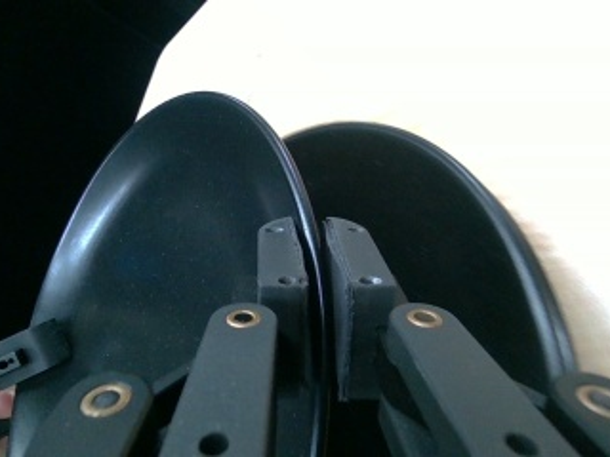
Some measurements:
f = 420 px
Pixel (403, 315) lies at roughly 2.8 inches from the camera.
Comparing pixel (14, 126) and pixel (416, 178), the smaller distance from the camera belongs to pixel (416, 178).
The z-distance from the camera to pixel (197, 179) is 7.4 inches.
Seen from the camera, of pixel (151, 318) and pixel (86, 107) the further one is pixel (86, 107).
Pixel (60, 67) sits 24.0 inches from the camera.
